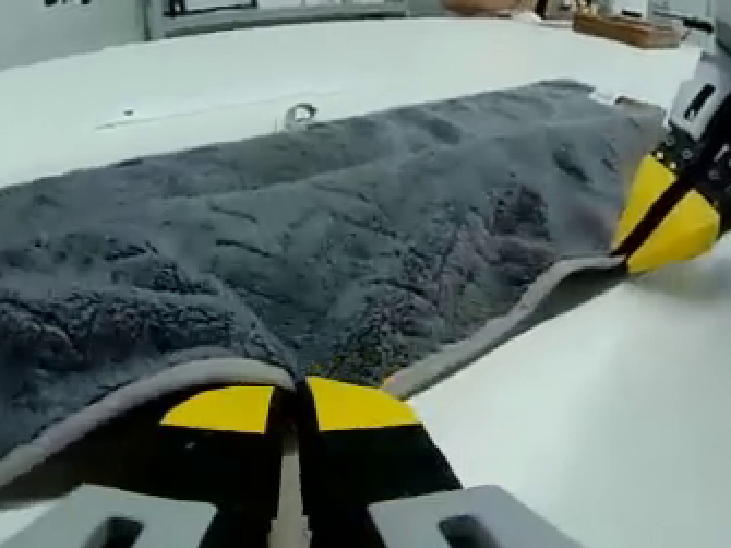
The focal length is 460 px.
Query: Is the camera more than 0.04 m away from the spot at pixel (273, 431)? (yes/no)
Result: Yes
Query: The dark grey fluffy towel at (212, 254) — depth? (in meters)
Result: Approx. 0.166 m
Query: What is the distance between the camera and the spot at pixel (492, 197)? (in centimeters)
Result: Approx. 20.3 cm
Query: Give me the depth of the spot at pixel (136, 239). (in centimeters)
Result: Approx. 16.5 cm
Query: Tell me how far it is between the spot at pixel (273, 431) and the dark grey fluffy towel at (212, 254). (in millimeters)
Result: Approx. 96 mm
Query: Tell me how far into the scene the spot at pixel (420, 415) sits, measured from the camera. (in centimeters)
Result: Approx. 13.4 cm
